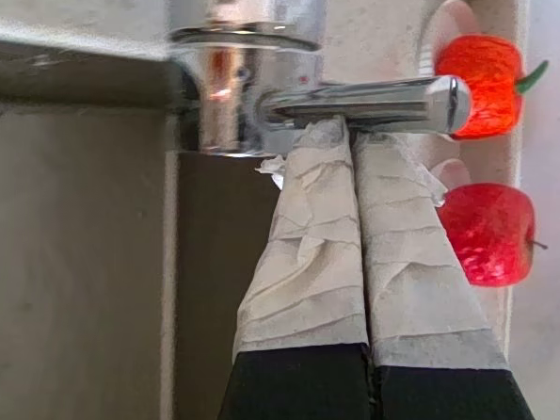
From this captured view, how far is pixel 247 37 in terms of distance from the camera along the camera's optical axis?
0.524 feet

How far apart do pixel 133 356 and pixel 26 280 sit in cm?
14.1

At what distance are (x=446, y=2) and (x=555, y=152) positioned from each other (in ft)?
0.498

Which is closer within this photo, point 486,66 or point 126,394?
point 486,66

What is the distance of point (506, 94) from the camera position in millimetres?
433

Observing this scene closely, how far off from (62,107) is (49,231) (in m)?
0.100

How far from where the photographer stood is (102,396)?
0.551m

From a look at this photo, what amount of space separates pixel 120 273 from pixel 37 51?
368mm

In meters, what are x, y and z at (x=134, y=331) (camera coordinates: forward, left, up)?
(0.576, 0.137, -0.112)

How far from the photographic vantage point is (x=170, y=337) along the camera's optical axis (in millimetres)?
612

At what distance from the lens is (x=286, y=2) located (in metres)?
0.165

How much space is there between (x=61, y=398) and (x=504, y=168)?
410 millimetres

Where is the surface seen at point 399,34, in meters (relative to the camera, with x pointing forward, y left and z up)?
(0.398, -0.080, 0.119)

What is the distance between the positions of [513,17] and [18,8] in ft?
1.332

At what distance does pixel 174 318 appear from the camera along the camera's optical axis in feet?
2.012

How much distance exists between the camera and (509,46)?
0.440m

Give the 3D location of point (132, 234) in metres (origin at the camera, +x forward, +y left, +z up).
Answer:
(0.562, 0.137, -0.021)

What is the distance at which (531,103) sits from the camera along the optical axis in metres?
0.486

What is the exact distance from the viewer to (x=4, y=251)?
0.461 m
